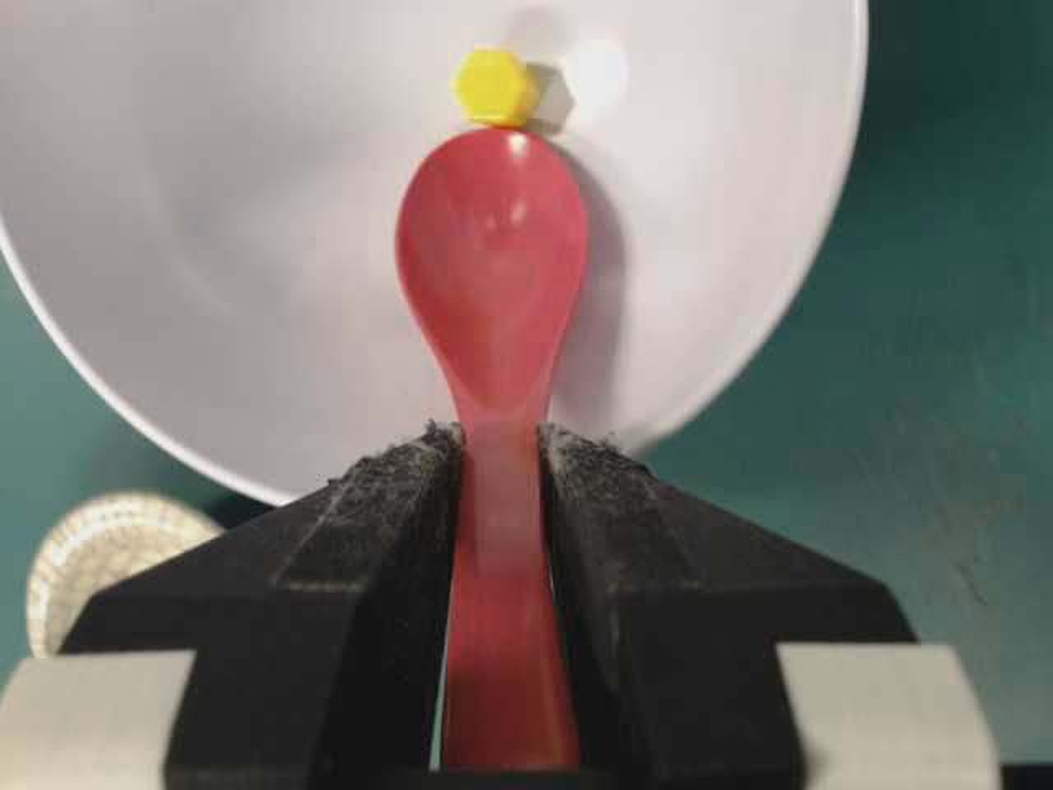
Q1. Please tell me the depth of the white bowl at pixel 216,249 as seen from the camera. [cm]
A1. ~22.4 cm.

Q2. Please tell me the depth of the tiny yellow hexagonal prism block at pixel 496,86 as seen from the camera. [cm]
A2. ~21.6 cm.

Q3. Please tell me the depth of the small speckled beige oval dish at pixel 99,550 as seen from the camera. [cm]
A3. ~24.8 cm.

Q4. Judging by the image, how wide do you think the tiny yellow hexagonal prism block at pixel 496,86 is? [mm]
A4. ~18 mm.

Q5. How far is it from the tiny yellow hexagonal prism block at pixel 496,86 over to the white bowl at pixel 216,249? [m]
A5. ~0.067 m.

